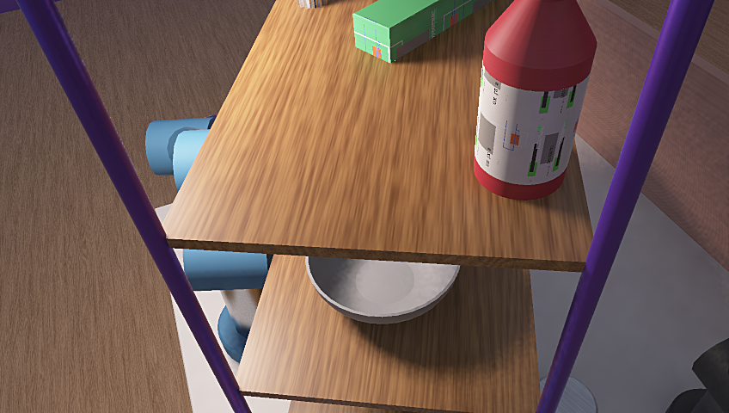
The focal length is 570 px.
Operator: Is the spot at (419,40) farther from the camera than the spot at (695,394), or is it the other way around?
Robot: The spot at (695,394).
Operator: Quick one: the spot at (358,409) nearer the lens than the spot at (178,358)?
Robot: Yes.
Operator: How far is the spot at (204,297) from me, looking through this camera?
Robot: 93.6 cm.
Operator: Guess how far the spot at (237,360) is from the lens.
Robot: 83.9 cm.
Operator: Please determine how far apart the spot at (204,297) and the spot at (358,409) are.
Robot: 32.9 cm.
